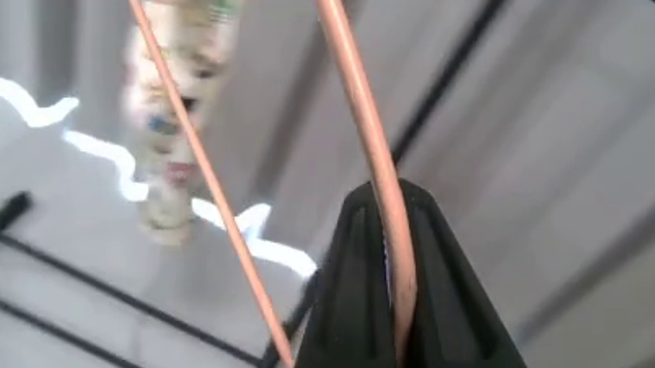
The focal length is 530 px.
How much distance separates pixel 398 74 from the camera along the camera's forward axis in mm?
1045

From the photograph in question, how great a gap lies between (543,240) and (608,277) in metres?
0.18

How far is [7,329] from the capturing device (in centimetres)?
111.2

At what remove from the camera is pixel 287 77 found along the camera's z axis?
1137 millimetres

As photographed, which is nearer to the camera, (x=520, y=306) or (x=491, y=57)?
(x=491, y=57)

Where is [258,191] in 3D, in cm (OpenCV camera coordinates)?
(-17.9, 1.8, 135.6)

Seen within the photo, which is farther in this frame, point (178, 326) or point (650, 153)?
point (178, 326)

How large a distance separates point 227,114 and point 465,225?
0.61 meters

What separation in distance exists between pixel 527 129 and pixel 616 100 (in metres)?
0.16

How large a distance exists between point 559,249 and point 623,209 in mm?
165

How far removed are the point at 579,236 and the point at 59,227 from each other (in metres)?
1.21

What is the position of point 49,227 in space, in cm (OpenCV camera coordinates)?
(-67.8, 10.5, 128.8)

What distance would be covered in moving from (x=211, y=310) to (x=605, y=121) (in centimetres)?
97.7

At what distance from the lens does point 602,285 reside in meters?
1.17

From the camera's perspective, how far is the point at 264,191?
1347mm

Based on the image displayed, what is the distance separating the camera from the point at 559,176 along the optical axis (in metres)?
1.05

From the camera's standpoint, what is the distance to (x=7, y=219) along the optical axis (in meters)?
1.25

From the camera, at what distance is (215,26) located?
51.5 cm

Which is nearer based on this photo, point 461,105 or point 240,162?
point 461,105

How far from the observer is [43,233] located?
1.27 m

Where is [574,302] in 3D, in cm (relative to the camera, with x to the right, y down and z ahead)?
(58.0, 27.8, 121.9)
